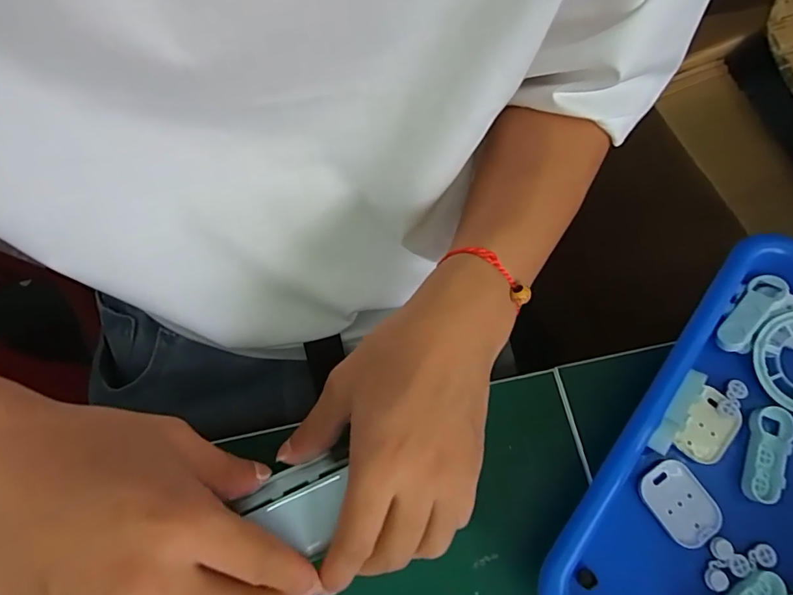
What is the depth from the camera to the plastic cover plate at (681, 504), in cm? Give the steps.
Edge pixels: (652, 469), (709, 539)
Physical size across the view ≈ 4.7 cm
Size in pixels = √((709 − 652)² + (539 − 469)²) = 90 px
Focal length ≈ 480 px
Depth = focal length × physical size ÷ size in pixels = 480 × 4.7 ÷ 90 = 25.1 cm
